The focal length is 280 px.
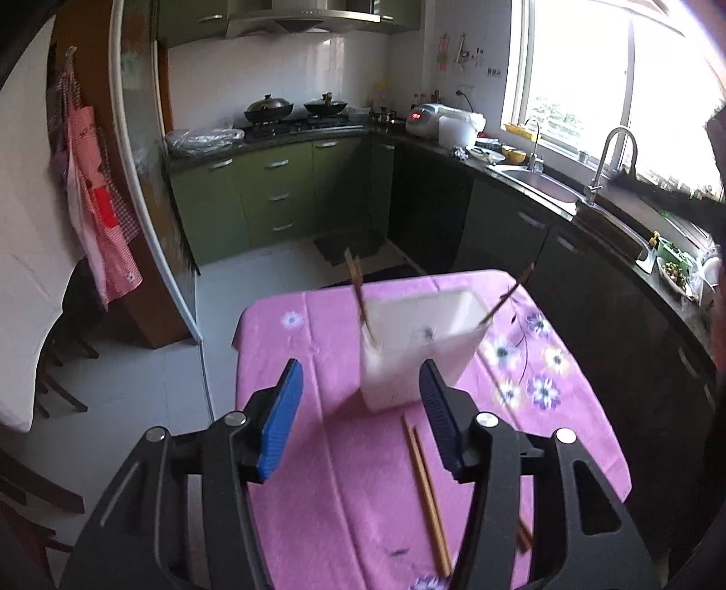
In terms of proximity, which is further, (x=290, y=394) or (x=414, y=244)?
(x=414, y=244)

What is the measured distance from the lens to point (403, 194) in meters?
1.571

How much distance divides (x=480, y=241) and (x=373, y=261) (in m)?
0.798

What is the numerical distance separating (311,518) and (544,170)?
1718 millimetres

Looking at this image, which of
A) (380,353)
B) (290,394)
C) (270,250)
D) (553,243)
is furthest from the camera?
(270,250)

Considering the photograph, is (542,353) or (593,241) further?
(593,241)

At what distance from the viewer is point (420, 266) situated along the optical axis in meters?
1.702

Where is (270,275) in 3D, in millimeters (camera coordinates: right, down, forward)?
(-578, -142, 1737)

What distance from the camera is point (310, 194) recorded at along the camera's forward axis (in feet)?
5.700

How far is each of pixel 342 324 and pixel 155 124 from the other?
1.618 meters

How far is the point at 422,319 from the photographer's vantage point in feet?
1.066

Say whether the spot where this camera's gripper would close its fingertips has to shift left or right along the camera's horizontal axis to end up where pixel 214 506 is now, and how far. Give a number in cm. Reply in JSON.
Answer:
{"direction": "left", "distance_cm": 3.3}

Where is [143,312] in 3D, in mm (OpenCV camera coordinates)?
(-1067, 73, 1071)

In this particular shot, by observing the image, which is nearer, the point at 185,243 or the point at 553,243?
the point at 553,243

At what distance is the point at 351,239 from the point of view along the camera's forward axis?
2.003 metres

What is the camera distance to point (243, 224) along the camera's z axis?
1.668 metres

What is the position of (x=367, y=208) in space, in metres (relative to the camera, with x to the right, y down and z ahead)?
(0.056, -0.666, 2.006)

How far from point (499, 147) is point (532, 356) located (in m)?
1.279

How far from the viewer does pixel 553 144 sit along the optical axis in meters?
1.140

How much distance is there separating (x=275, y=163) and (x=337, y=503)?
1.684m

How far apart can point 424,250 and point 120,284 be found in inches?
61.86

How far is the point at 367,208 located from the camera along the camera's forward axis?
200.6cm

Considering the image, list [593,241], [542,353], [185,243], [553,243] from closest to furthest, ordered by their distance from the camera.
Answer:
[542,353], [593,241], [553,243], [185,243]

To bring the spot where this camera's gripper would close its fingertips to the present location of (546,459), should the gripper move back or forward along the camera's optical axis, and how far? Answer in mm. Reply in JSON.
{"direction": "back", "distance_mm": 70}

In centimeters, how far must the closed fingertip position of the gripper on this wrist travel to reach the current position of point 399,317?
19.0

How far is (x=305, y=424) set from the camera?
35.5 cm

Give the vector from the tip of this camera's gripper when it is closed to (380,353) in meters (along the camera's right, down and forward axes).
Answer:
(0.019, 0.019, 0.132)
